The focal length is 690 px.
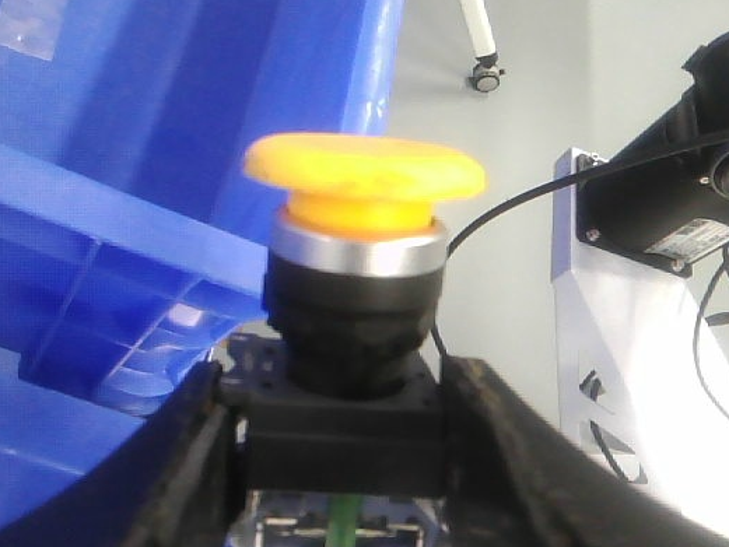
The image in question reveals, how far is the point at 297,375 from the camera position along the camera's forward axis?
0.354 ft

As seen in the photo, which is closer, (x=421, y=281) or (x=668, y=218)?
(x=421, y=281)

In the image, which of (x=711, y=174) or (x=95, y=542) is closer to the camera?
(x=95, y=542)

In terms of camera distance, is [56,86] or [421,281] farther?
[56,86]

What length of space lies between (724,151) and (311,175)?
1.229 ft

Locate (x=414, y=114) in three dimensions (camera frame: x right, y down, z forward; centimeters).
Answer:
(10.2, -32.6, 140.5)

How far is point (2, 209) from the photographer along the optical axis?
16.1 centimetres

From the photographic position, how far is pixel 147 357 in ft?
0.82

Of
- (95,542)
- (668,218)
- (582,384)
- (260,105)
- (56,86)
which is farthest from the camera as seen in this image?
(582,384)

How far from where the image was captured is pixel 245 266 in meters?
0.18

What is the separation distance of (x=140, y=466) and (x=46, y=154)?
0.961ft

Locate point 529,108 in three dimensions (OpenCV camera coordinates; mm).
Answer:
(364, -365, 1536)

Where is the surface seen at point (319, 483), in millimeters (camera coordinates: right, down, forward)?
(-7, 31, 104)

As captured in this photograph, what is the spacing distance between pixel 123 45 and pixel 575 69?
1.46m

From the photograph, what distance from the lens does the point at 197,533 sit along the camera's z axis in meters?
0.09

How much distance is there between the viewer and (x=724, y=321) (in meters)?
0.53

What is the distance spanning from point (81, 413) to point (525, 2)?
68.16 inches

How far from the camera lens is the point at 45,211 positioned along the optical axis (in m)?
0.16

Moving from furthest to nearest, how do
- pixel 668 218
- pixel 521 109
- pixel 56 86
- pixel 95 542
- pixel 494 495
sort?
1. pixel 521 109
2. pixel 668 218
3. pixel 56 86
4. pixel 494 495
5. pixel 95 542

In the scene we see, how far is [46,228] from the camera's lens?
0.549 feet

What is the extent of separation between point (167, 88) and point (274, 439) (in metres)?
0.32

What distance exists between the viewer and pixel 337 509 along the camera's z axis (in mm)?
108

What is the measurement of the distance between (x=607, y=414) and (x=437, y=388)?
0.45 metres
